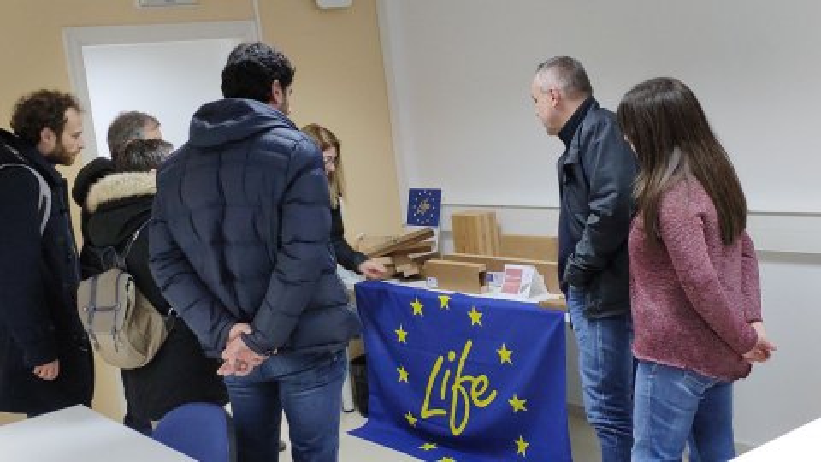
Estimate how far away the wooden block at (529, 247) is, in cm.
359.8
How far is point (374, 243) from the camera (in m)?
3.711
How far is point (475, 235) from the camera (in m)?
3.787
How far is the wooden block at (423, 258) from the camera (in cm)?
368.4
